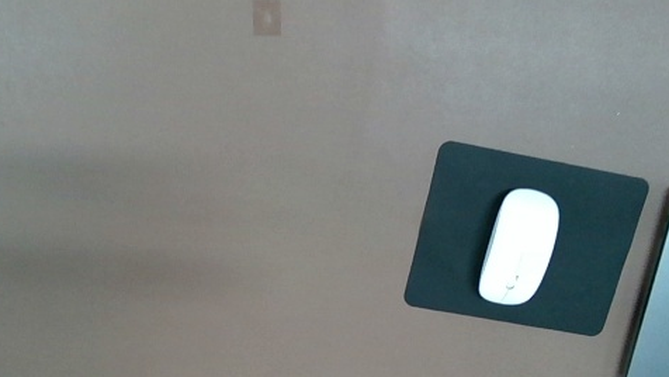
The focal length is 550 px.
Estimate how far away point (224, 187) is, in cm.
50.2
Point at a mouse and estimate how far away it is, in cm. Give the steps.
Pixel: (524, 232)
Edges: (504, 304), (536, 190)
Size in pixels = √((536 - 504)² + (304 - 190)²) = 118 px
True size ≈ 11.1 cm
Depth = focal length × true size / size in pixels = 550 × 11.1 / 118 = 51.7 cm
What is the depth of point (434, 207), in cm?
51.2
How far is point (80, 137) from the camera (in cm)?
48.8
